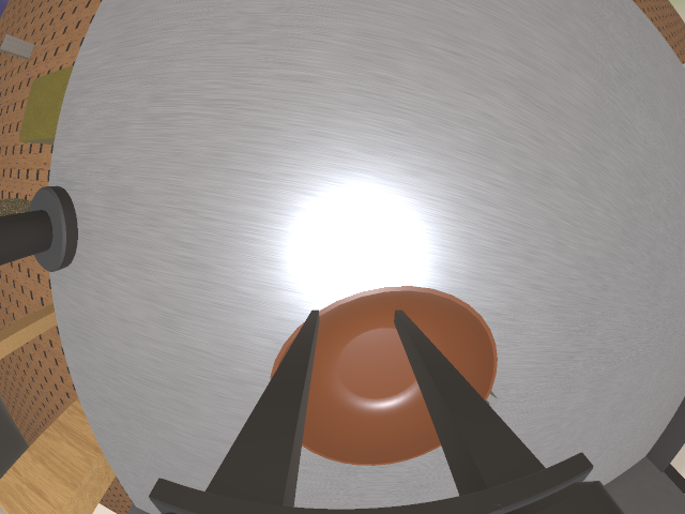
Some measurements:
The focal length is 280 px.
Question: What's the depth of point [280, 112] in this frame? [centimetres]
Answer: Around 17.9 cm.

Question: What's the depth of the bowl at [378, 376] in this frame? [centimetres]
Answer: Around 22.1 cm.

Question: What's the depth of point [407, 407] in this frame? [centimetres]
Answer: Around 22.4 cm.

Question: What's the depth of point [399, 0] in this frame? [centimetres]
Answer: Around 15.8 cm.

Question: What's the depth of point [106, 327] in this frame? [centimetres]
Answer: Around 20.9 cm.

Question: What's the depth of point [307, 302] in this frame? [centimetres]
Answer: Around 20.9 cm.

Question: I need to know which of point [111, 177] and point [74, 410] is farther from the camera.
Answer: That's point [74, 410].

